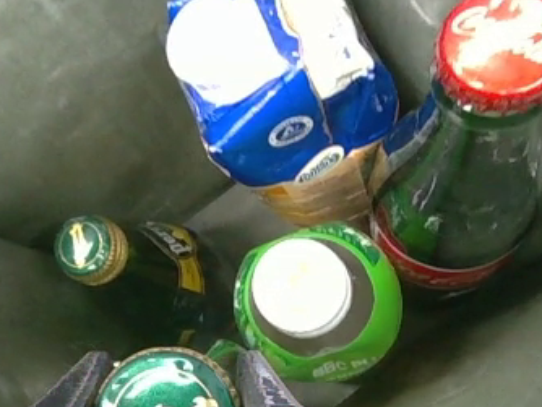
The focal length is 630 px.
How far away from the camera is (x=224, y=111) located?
20.7cm

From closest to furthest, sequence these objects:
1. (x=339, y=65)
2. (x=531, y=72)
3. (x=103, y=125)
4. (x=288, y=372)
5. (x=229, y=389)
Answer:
1. (x=229, y=389)
2. (x=531, y=72)
3. (x=339, y=65)
4. (x=288, y=372)
5. (x=103, y=125)

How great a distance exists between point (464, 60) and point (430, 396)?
0.169 m

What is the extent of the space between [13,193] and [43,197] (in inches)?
0.71

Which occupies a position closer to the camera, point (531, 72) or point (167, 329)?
point (531, 72)

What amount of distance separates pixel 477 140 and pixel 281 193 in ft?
0.353

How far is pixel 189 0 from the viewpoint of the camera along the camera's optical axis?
0.216m

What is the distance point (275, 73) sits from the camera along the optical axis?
0.201m

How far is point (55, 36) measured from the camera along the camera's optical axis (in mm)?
236

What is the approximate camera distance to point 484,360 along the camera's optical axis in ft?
0.853

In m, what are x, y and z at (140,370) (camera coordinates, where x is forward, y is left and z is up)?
(0.107, 0.023, -0.029)

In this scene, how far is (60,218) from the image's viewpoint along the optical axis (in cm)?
32.0

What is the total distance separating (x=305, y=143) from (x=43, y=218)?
15.3 cm

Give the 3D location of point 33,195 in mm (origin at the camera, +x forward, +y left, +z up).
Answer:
(290, 112, 4)

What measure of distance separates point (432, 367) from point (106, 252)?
16.3 cm

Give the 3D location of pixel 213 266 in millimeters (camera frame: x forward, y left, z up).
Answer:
(342, 32, -35)

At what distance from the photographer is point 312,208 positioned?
0.953 feet

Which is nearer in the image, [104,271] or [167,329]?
[104,271]

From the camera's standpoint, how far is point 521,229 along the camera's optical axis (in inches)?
8.83

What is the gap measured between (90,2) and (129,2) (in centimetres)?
1.8

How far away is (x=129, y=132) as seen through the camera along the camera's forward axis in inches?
12.24

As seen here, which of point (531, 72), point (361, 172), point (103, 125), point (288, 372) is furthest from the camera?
point (103, 125)

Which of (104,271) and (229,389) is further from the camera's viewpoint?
(104,271)
